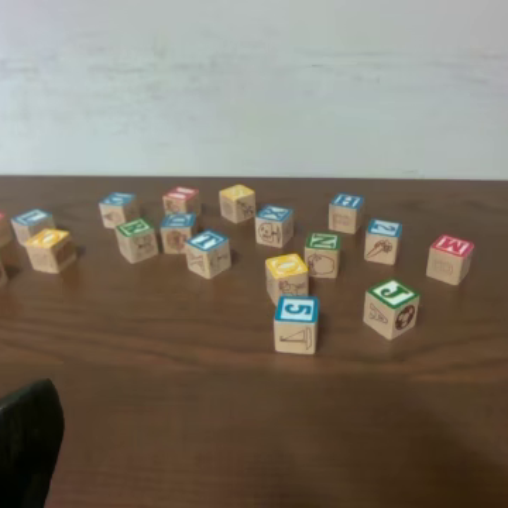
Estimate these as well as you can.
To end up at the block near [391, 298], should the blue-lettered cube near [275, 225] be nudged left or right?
right

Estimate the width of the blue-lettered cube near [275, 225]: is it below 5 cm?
yes

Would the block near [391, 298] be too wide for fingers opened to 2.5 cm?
yes

